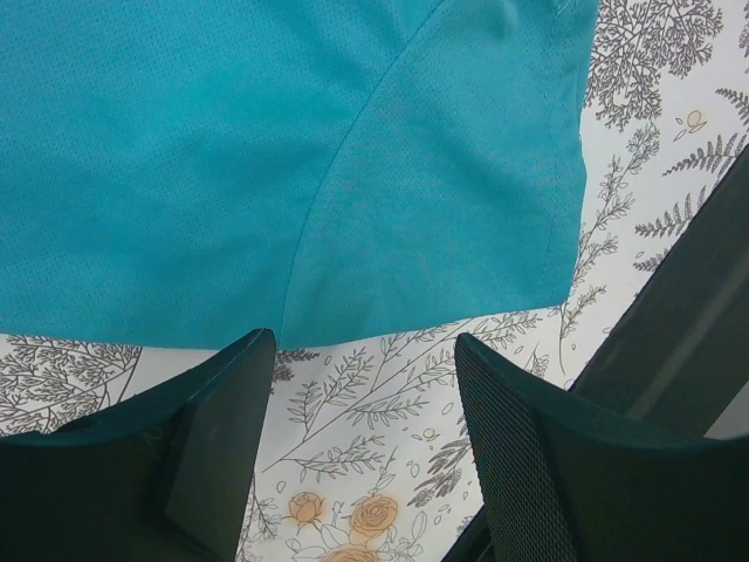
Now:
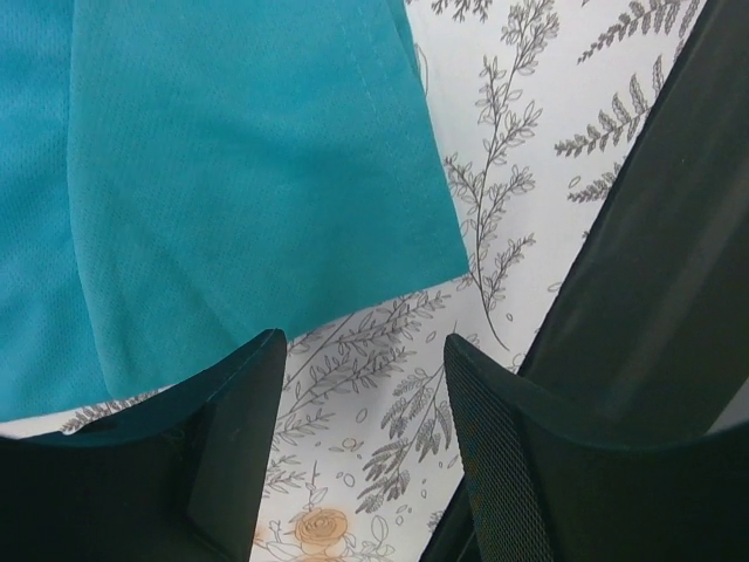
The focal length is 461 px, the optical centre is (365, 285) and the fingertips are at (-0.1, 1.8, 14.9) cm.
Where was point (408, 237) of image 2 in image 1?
[541, 265]
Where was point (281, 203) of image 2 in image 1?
[468, 217]
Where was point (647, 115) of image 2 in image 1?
[690, 221]
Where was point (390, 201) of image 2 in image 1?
[541, 236]
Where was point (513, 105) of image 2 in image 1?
[620, 192]
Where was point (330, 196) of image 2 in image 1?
[502, 221]
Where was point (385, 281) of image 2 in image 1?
[510, 296]
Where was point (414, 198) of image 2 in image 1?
[558, 237]
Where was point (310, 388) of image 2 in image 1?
[420, 374]
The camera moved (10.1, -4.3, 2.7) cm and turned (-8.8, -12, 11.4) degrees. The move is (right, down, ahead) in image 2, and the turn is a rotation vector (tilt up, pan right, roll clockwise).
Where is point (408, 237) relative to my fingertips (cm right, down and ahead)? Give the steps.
Match in image 1: (541, 265)
Lens distortion: small
Corrected for the turn = (541, 265) rotated by (8.8, 12, -11.4) degrees = (653, 137)
Parallax in x = 653 - 408 = 245 px
Pixels from centre = 653 - 365 = 288 px
Depth = (focal length × move right - pixels from centre × move ahead) / parallax = (461 × 10.1 - 288 × 2.7) / 245 = (4656.1 - 777.6) / 245 = 3878.5 / 245 = 15.8 cm
Right of the camera = (x - centre x) × depth / focal length = (408 - 365) × 15.8 / 461 = 1.5 cm
Down from the camera = (y - centre y) × depth / focal length = (237 - 285) × 15.8 / 461 = -1.6 cm
From the fingertips = (right, down, depth) - fingertips = (1.5, -1.6, 15.8) - (-0.1, 1.8, 14.9) = (1.6, -3.4, 0.9) cm
Between the fingers? no
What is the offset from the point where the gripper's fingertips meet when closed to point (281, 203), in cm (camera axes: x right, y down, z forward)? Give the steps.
Match in image 1: (468, 217)
Lens distortion: small
Corrected for the turn = (468, 217) rotated by (8.8, 12, -11.4) degrees = (557, 103)
Parallax in x = 557 - 281 = 276 px
Pixels from centre = 557 - 365 = 192 px
Depth = (focal length × move right - pixels from centre × move ahead) / parallax = (461 × 10.1 - 192 × 2.7) / 276 = (4656.1 - 518.4) / 276 = 4137.7 / 276 = 15.0 cm
Right of the camera = (x - centre x) × depth / focal length = (281 - 365) × 15.0 / 461 = -2.7 cm
Down from the camera = (y - centre y) × depth / focal length = (203 - 285) × 15.0 / 461 = -2.7 cm
From the fingertips = (right, down, depth) - fingertips = (-2.7, -2.7, 15.0) - (-0.1, 1.8, 14.9) = (-2.6, -4.5, 0.1) cm
Between the fingers? no
